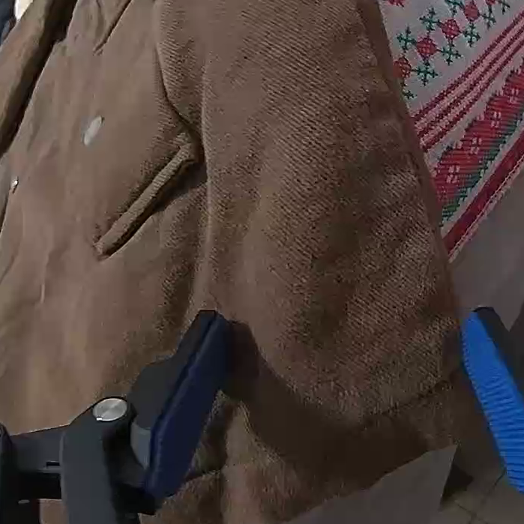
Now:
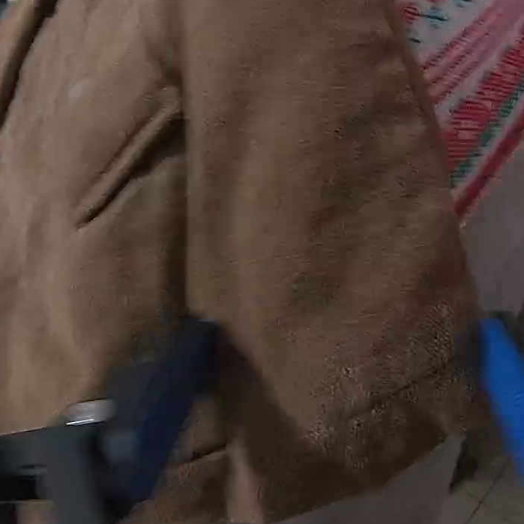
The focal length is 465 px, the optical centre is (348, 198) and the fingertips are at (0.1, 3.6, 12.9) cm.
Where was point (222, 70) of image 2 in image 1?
[235, 120]
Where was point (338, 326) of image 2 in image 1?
[337, 356]
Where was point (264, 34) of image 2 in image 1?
[274, 89]
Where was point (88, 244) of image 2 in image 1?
[108, 275]
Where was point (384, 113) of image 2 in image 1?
[380, 164]
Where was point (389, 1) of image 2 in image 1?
[386, 59]
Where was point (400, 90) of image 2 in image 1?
[395, 142]
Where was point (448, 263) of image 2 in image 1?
[437, 296]
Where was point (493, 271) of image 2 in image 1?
[483, 297]
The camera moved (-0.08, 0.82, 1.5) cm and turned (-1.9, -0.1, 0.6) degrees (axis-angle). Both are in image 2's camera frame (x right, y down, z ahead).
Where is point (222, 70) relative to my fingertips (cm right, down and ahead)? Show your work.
Same point in image 1: (235, 120)
Lens distortion: too large to triangulate
Depth ≈ 11.2 cm
Right of the camera ≈ -3.2 cm
Down from the camera ≈ -3.2 cm
Offset = (right, down, depth) − fingertips = (-3.2, -3.2, 11.2) − (0.1, 3.6, 12.9) = (-3.3, -6.8, -1.7) cm
Between the fingers? no
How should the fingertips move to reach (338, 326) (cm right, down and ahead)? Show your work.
Same point in image 1: (337, 356)
Lens distortion: too large to triangulate
Depth ≈ 10.7 cm
Right of the camera = (x − centre x) × depth / focal length = (338 − 348) × 10.7 / 465 = -0.2 cm
Down from the camera = (y − centre y) × depth / focal length = (326 − 198) × 10.7 / 465 = 2.9 cm
Offset = (right, down, depth) − fingertips = (-0.2, 2.9, 10.7) − (0.1, 3.6, 12.9) = (-0.3, -0.7, -2.2) cm
Between the fingers? maybe
